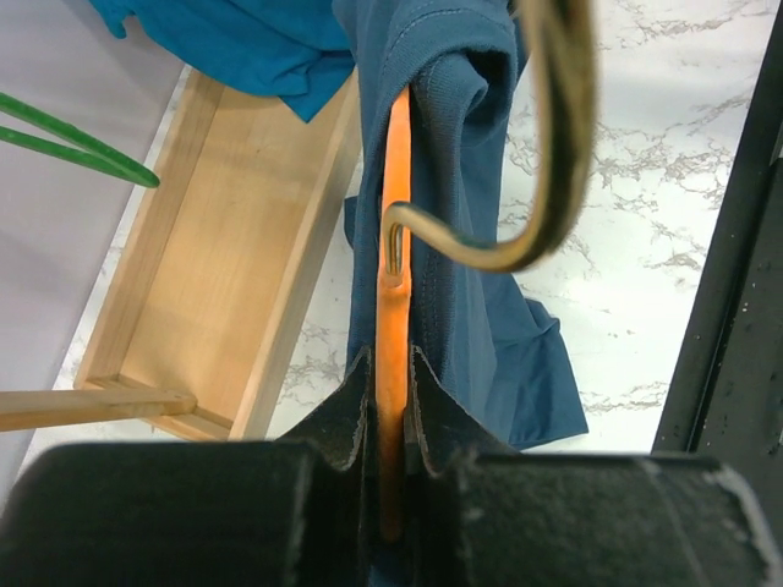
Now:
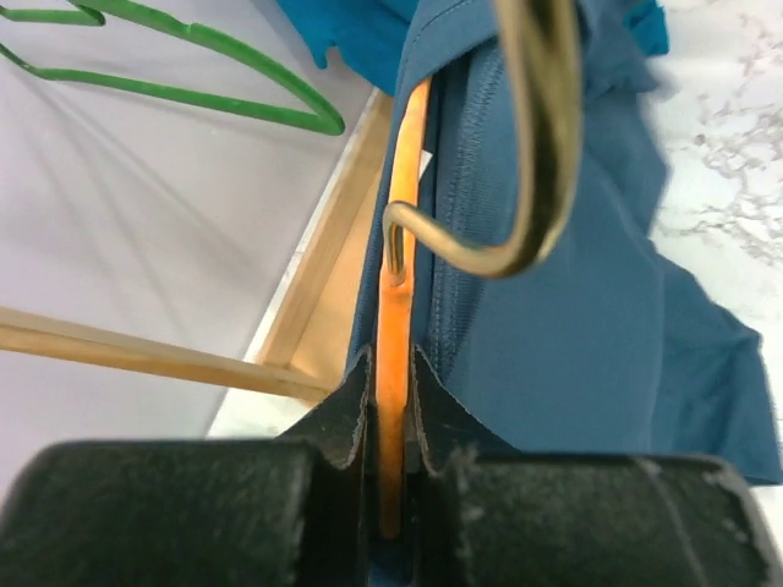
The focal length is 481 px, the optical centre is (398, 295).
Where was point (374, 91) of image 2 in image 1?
[187, 68]
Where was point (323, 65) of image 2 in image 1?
[121, 34]
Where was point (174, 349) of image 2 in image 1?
out of view
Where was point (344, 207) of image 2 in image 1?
[165, 198]
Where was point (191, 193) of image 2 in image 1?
out of view
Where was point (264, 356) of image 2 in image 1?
[87, 370]
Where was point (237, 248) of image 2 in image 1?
[34, 250]
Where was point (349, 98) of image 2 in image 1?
[158, 70]
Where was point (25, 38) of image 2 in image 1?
out of view
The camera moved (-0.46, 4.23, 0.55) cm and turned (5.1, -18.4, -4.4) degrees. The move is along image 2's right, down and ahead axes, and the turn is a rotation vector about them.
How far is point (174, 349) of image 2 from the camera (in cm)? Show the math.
In image 1: out of view, so can't triangulate
Depth ≈ 42.3 cm
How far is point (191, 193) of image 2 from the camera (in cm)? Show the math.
In image 1: out of view, so can't triangulate
Depth ≈ 60.4 cm
